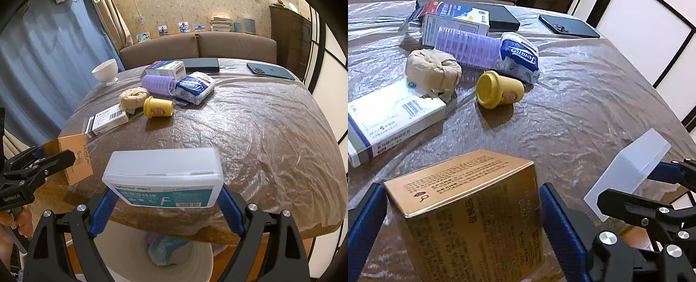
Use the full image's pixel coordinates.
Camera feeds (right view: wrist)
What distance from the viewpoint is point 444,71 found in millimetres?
207

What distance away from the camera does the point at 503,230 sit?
9.4 centimetres

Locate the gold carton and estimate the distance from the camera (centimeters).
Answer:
(474, 227), 8.5 centimeters

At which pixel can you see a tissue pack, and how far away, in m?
[519,56], 0.278 m

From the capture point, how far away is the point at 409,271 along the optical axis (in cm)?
13.1

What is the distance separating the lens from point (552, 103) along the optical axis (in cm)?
29.1

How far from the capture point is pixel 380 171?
16.2 cm

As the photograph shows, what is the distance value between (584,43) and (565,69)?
5.40 inches

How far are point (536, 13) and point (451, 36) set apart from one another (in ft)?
0.957

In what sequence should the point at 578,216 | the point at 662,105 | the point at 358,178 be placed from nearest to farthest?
the point at 578,216 → the point at 358,178 → the point at 662,105

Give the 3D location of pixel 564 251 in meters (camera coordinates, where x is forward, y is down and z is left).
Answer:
(0.083, 0.039, -0.017)

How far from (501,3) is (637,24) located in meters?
0.949

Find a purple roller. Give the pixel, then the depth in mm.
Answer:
(466, 49), 249 mm

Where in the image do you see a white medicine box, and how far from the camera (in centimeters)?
[385,123], 17.0 centimeters

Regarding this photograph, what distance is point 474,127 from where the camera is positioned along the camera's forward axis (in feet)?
0.740

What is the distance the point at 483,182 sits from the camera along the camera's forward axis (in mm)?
93

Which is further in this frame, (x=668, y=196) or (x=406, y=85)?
(x=668, y=196)

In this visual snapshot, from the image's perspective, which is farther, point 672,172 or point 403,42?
point 403,42

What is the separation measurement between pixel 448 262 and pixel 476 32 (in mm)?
259

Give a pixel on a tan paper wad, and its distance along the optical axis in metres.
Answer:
(434, 69), 0.201 metres

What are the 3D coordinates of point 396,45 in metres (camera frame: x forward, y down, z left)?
(0.255, -0.115, 0.144)

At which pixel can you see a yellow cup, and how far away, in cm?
(499, 88), 22.8 cm

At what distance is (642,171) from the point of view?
0.505 feet
